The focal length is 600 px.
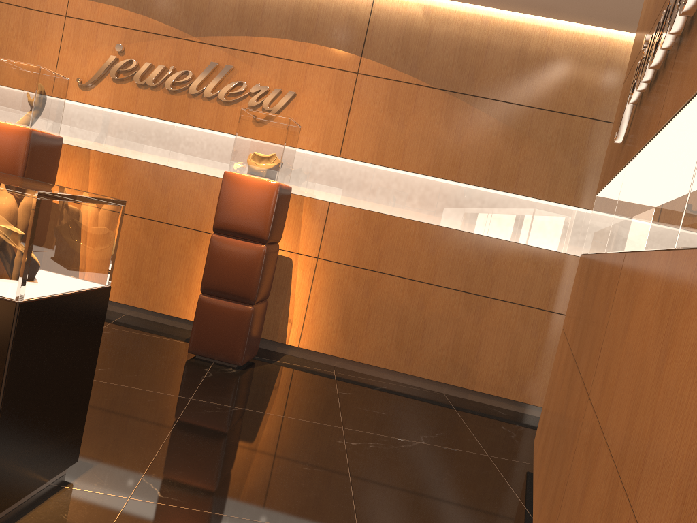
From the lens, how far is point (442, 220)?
5.28 metres

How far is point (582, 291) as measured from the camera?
3310mm

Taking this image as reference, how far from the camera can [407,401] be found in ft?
16.1

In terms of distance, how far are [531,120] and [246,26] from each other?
8.68 feet

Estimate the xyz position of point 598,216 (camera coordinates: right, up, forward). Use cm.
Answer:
(145, 26, 349)

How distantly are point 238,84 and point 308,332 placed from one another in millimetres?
2318

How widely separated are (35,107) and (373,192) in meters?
2.85

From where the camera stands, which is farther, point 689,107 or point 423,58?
point 423,58

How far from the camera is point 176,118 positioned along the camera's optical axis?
551 centimetres

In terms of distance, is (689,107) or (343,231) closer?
(689,107)

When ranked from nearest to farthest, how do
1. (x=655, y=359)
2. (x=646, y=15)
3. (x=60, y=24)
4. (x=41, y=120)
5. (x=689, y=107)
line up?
(x=655, y=359) < (x=689, y=107) < (x=646, y=15) < (x=41, y=120) < (x=60, y=24)

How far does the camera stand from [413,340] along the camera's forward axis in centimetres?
535

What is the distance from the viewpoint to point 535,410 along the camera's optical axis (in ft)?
17.4

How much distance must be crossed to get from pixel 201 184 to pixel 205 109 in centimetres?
67

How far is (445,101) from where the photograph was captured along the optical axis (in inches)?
205

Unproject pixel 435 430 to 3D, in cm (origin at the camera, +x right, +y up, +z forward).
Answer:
(63, -121, 434)

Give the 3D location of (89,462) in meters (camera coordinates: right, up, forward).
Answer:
(-1.19, -0.93, 2.78)

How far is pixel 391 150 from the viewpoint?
5.29 metres

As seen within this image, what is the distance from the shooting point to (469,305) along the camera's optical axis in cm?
528

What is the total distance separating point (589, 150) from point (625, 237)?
3.22 meters

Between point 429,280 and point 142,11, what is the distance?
3.56 m

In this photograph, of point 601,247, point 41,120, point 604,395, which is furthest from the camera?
point 41,120

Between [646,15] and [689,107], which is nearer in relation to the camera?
[689,107]
